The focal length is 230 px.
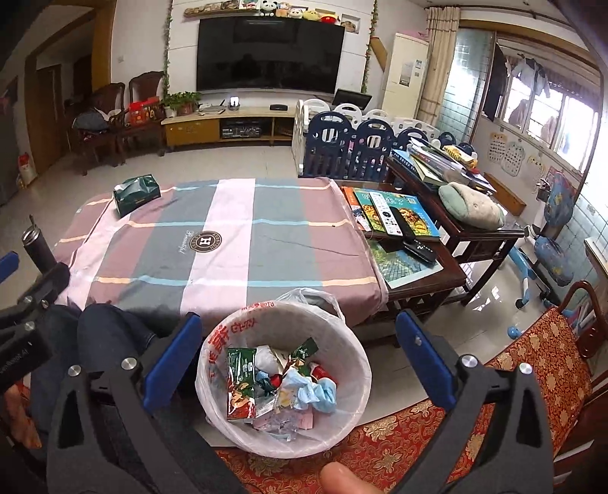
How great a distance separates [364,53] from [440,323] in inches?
118.93

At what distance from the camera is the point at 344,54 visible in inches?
82.47

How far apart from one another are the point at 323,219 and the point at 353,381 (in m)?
0.437

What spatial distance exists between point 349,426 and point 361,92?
3.256m

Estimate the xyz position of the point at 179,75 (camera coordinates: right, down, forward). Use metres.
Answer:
(-1.433, -2.018, 1.909)

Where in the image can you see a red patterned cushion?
(537, 349)

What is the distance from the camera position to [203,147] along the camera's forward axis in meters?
2.322

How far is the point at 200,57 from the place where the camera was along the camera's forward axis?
1813mm

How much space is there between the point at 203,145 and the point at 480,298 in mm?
2972

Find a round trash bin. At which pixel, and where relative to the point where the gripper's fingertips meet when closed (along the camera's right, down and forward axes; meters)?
[353, 364], offset (0.091, 0.172, 0.240)

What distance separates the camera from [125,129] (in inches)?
69.83

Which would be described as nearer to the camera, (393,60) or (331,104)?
(393,60)

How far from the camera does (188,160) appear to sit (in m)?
2.053

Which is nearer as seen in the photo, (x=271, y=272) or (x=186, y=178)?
(x=271, y=272)

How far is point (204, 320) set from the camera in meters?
0.409

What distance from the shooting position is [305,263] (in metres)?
0.524

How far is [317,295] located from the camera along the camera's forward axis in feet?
1.493

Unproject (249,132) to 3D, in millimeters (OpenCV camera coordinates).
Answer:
(-563, -1243, 2295)

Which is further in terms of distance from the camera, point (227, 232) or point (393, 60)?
point (393, 60)
